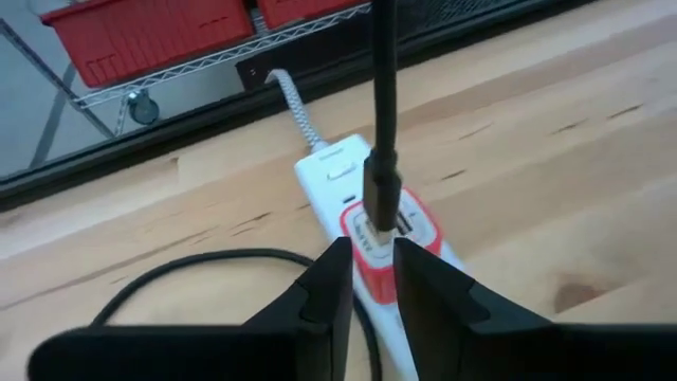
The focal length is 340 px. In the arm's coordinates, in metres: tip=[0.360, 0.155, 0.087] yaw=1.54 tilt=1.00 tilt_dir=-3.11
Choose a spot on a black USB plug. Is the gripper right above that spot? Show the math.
Black USB plug: pixel (381, 191)
Going straight down, the gripper lands at: (374, 271)
Error right in the image ≈ 0.004 m
Error up in the image ≈ 0.016 m
Image right, in the arm's axes = (cos(yaw), sin(yaw)) = (cos(1.54), sin(1.54)) = (0.031, 1.000)
Image up, in the arm's axes = (-sin(yaw), cos(yaw)) = (-1.000, 0.031)
Move = error right × image right + error up × image up = 0.004 × (0.031, 1.000) + 0.016 × (-1.000, 0.031) = (-0.016, 0.004) m
Goal = tip + move = (0.360, 0.155) + (-0.016, 0.004) = (0.344, 0.159) m
Length of the move = √((-0.016)² + 0.004²) = 0.016 m
Lined up (within 0.02 m)? 0.016 < 0.02, so yes
